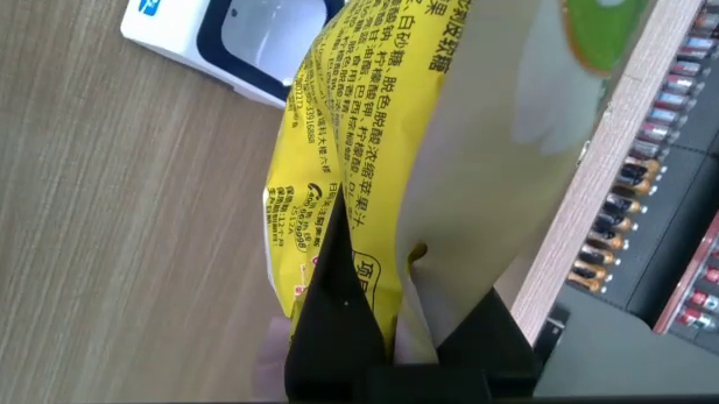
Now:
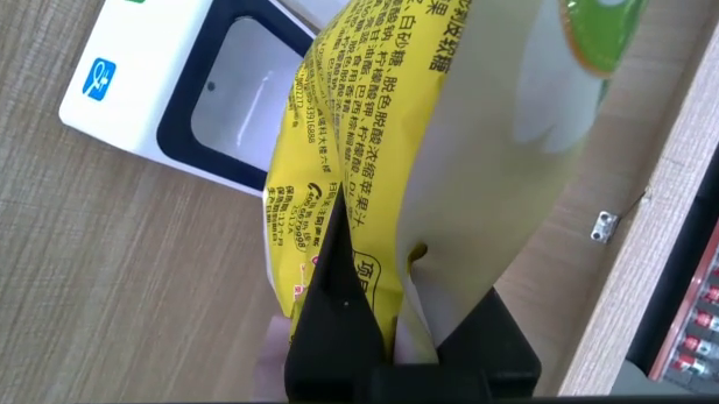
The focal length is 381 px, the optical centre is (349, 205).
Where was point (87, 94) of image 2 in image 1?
[143, 12]
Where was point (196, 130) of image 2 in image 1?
[225, 43]
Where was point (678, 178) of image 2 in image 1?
[636, 93]
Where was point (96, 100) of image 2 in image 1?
[149, 16]
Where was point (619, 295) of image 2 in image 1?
[580, 195]
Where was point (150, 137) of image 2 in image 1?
[192, 44]
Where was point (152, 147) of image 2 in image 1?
[193, 51]
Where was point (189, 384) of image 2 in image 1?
[220, 279]
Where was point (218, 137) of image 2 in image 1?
[243, 52]
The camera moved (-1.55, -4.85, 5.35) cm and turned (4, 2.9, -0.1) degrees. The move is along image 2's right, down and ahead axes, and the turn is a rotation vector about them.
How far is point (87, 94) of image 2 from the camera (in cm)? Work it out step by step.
In image 1: (143, 12)
Lens distortion: small
Without the rotation = (143, 12) rotated by (-4, -2.9, 0.1) degrees = (125, 39)
Parallax in y = 39 − 94 = -55 px
Pixels from centre = 39 − 205 = -166 px
Depth = (focal length × move down − pixels from centre × move ahead) / parallax = (381 × (-4.85) − (-166) × 5.35) / (-55) = (-1847.85 − (-888.1)) / (-55) = -959.75 / (-55) = 17.4 cm
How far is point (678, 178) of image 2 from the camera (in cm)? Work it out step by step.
In image 1: (636, 93)
Lens distortion: small
Without the rotation = (636, 93) rotated by (-4, -2.9, 0.1) degrees = (602, 125)
Parallax in x = 602 − 678 = -76 px
Pixels from centre = 602 − 349 = 253 px
Depth = (focal length × move right − pixels from centre × move ahead) / parallax = (381 × (-1.55) − 253 × 5.35) / (-76) = (-590.55 − 1353.55) / (-76) = -1944.1 / (-76) = 25.6 cm
